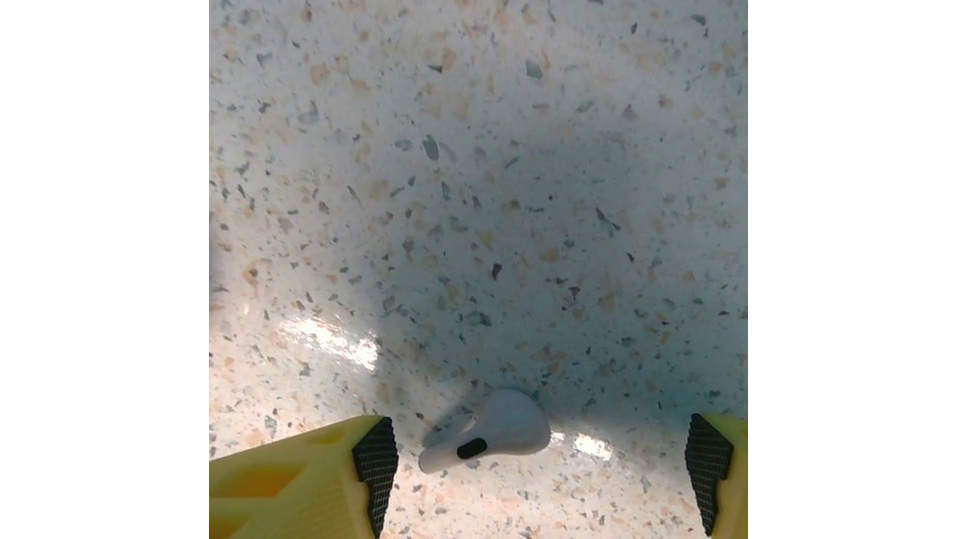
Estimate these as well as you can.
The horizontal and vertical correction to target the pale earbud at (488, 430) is 0.4 in to the left and 0.0 in up.
